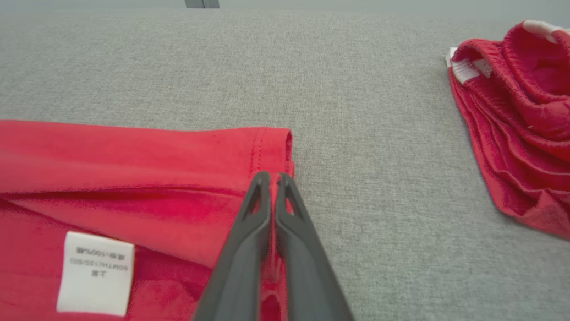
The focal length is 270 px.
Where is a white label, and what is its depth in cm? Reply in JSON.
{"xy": [98, 264], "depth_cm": 10.4}
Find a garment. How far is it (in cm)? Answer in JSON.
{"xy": [533, 81], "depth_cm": 16.2}
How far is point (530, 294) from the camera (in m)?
0.12
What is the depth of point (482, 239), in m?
0.13
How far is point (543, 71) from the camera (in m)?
0.16
